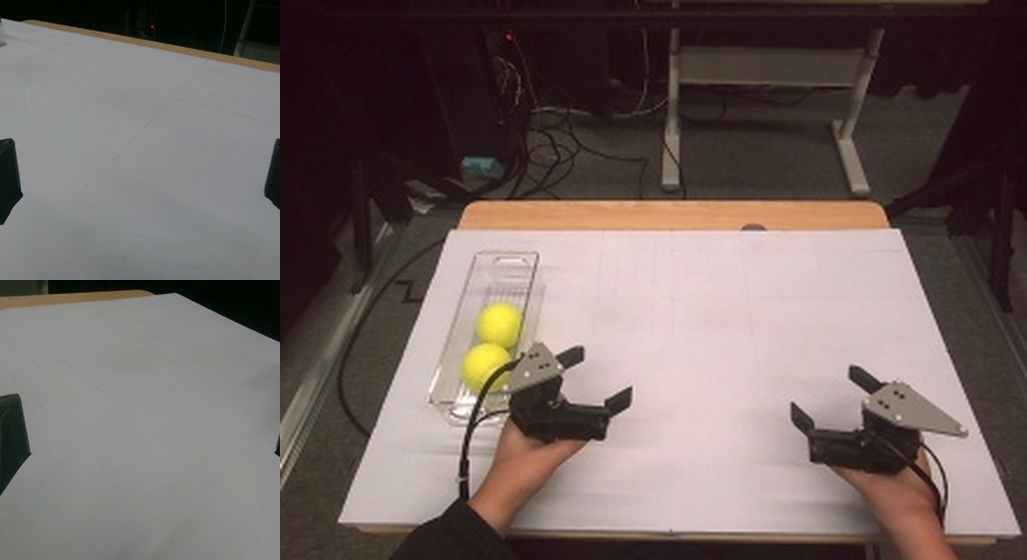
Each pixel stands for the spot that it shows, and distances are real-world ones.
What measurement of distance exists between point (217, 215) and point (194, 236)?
0.025 meters

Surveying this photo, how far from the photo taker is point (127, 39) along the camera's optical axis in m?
0.502

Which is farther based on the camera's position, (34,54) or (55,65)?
(34,54)

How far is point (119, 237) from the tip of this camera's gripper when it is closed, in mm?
70

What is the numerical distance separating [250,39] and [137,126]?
147.4 cm

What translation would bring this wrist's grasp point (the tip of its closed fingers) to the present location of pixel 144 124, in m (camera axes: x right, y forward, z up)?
(0.003, 0.142, 0.022)

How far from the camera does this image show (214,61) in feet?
1.320

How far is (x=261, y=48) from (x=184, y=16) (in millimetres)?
510

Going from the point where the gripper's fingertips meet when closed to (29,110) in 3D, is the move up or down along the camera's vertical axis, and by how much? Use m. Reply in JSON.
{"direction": "up", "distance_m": 0.038}

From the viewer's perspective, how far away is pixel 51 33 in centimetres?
49.6

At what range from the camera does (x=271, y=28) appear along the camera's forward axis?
54.78 inches

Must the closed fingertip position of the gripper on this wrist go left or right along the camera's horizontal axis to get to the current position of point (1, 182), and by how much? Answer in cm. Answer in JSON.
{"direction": "left", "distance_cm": 4.2}

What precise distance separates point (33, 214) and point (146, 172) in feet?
0.290

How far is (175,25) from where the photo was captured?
1709 millimetres

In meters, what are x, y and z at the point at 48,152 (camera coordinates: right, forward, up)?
(-0.079, 0.212, -0.011)

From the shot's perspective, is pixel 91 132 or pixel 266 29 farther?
pixel 266 29

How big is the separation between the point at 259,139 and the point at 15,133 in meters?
0.229

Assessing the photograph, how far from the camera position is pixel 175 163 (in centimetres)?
21.2

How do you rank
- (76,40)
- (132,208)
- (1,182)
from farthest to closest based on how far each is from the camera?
(76,40)
(132,208)
(1,182)

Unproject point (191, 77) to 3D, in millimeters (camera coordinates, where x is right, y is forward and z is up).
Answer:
(70, 351, 85)

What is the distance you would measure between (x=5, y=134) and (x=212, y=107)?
0.217 meters

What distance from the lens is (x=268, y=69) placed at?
0.431 meters

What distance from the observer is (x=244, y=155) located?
0.742 feet

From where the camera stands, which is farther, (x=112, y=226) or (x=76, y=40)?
(x=76, y=40)

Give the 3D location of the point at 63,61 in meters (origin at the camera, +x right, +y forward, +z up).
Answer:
(-0.117, 0.378, 0.120)

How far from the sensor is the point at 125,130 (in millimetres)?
245

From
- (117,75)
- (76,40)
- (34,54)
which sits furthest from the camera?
(76,40)
